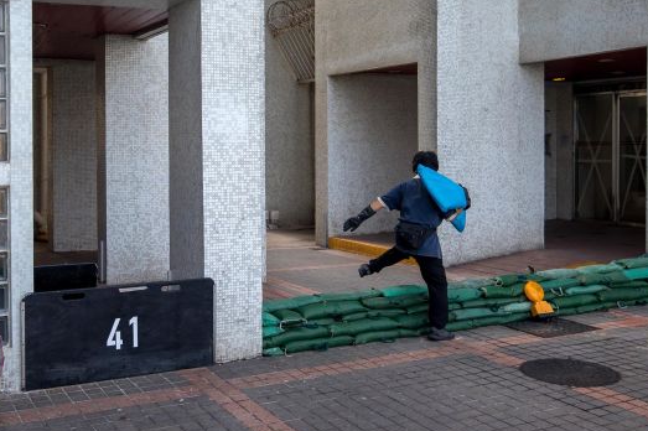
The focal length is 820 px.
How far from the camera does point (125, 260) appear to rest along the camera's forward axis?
10.8 m

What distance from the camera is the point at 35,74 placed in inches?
561

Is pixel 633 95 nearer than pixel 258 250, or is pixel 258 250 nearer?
pixel 258 250

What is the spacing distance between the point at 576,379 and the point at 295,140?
12.0 meters

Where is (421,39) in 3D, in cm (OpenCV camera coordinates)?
(149, -269, 1238)

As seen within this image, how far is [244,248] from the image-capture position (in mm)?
7388

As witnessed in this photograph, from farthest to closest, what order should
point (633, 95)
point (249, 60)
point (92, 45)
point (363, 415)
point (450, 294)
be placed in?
point (633, 95) → point (92, 45) → point (450, 294) → point (249, 60) → point (363, 415)

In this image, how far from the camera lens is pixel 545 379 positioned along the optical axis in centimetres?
703

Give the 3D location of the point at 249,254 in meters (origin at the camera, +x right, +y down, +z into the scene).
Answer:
(-0.67, 0.35, 7.41)

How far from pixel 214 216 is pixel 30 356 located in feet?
6.27

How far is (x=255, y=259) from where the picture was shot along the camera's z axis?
7.41 metres

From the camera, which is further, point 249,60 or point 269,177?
point 269,177

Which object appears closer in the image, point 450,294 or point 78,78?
point 450,294

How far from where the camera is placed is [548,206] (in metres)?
18.0

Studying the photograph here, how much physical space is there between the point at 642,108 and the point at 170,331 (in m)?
12.5

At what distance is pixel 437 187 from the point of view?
7991 millimetres

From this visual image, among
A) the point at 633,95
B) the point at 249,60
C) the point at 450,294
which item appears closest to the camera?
the point at 249,60

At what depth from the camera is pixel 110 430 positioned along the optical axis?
571cm

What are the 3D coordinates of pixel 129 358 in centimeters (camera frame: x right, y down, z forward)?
(-162, 119, 686)

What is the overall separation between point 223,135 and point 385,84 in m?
8.40

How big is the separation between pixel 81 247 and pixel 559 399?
8445 mm

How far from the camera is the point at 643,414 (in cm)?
622

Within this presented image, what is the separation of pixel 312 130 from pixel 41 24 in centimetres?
952
